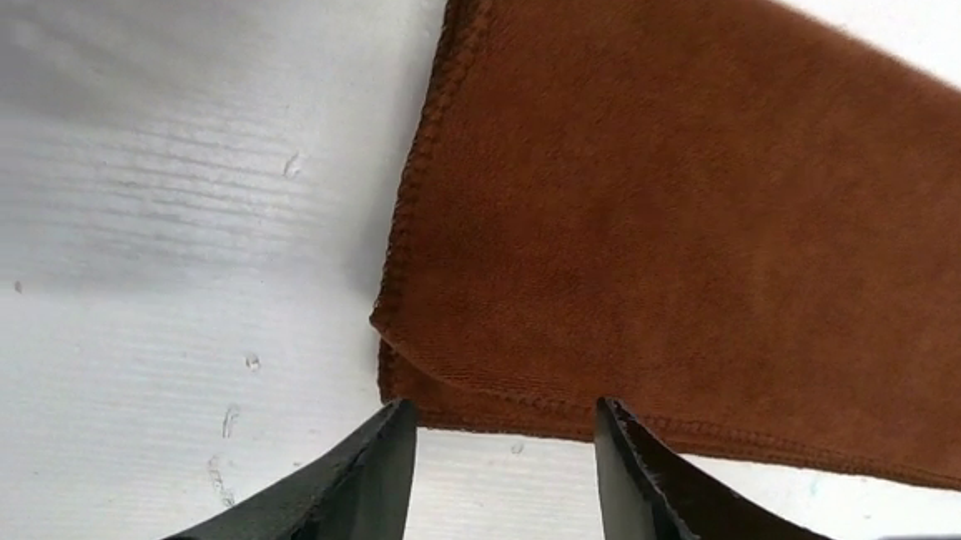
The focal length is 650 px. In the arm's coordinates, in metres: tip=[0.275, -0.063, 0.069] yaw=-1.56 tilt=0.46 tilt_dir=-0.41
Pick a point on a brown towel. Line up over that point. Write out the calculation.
Brown towel: pixel (685, 203)
Where the gripper would land: (476, 305)
Gap right in the picture ≈ 0.067 m
Gap up in the picture ≈ 0.027 m
Picture right, in the arm's axes = (cos(yaw), sin(yaw)) = (cos(-1.56), sin(-1.56)) = (0.011, -1.000)
Picture up, in the arm's axes = (-sin(yaw), cos(yaw)) = (1.000, 0.011)
Move = gap right · picture right + gap up · picture up = 0.067 · (0.011, -1.000) + 0.027 · (1.000, 0.011) = (0.028, -0.067) m
New position = tip + move = (0.275, -0.063) + (0.028, -0.067) = (0.303, -0.130) m
Length of the move = √(0.028² + (-0.067)²) = 0.073 m
Already lined up (within 0.02 m)? 0.073 ≥ 0.02, so no
